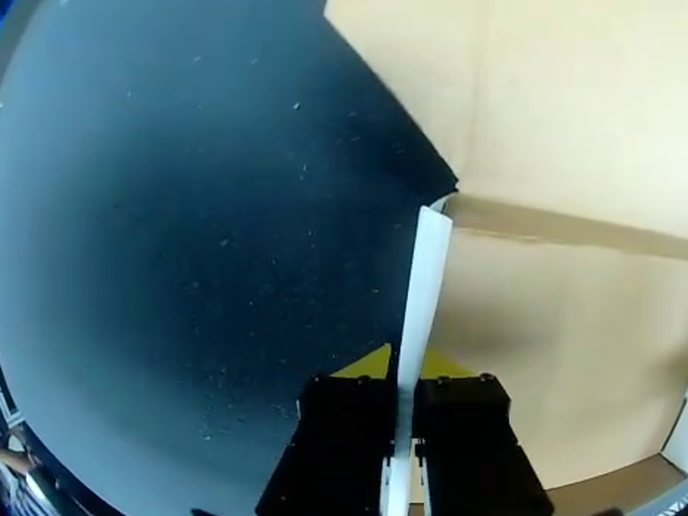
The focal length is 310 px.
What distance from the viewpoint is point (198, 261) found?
0.124m

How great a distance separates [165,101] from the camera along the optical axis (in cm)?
12.4

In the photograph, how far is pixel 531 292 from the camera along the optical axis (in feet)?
0.333

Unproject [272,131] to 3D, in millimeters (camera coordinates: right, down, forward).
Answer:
(-31, -50, 116)

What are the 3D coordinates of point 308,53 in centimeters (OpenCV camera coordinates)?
(-1.9, -8.7, 11.2)

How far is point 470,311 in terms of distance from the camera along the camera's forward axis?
10.6 centimetres

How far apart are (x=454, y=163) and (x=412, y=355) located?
0.071 metres

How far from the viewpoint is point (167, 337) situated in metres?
0.130

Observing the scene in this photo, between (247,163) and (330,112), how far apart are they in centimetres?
3.9

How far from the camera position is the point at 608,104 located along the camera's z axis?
93mm

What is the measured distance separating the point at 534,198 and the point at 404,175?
0.175ft

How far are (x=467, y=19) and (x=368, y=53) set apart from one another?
50mm

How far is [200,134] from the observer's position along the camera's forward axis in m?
0.121

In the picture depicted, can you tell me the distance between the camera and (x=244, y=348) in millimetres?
123

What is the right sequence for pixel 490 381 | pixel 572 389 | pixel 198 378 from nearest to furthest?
pixel 490 381 < pixel 572 389 < pixel 198 378

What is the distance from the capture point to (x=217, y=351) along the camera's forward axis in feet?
0.412

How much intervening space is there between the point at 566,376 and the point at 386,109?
136 mm

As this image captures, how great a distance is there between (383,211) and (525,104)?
0.077 metres

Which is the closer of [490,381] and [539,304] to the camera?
[490,381]

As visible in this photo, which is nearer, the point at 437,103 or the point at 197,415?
the point at 437,103

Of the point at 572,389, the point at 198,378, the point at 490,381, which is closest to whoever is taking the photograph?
the point at 490,381

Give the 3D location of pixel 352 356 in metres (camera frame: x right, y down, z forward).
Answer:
(0.003, 0.039, 0.117)

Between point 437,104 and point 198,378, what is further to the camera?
point 198,378
